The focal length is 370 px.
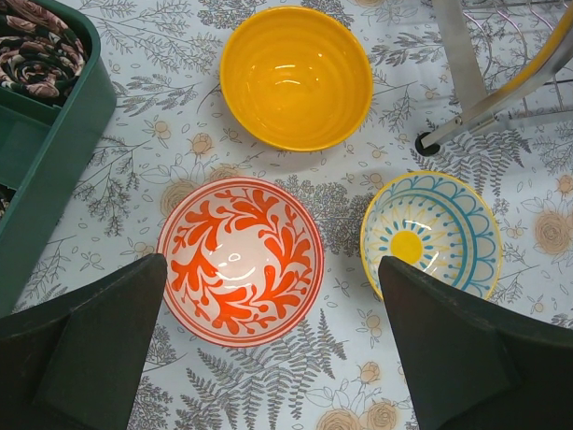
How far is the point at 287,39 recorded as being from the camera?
0.321 metres

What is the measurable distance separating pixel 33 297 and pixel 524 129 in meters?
0.489

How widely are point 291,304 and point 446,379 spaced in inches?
6.94

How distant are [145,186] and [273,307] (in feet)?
0.493

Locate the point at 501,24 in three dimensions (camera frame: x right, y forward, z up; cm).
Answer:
(23.4, 40.3, 20.6)

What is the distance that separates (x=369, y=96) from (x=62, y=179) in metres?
0.249

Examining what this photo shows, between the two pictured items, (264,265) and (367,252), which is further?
(367,252)

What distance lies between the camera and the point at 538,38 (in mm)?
409

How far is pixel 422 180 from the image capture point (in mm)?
304

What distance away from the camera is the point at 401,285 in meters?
0.127

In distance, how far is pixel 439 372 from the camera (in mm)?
98

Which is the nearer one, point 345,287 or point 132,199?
point 132,199

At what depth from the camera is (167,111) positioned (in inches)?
12.74

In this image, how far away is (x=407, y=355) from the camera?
0.394 ft

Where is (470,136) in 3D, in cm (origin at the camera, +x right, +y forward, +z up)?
(18.7, 37.6, 8.0)

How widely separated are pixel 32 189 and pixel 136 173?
95 mm

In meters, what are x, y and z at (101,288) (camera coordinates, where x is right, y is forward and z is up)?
(-0.052, 0.101, -0.021)

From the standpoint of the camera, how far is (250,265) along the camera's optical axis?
0.955 ft

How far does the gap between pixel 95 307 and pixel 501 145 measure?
407 mm

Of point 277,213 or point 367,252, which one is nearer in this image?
point 277,213

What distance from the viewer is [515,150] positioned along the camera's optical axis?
383 millimetres
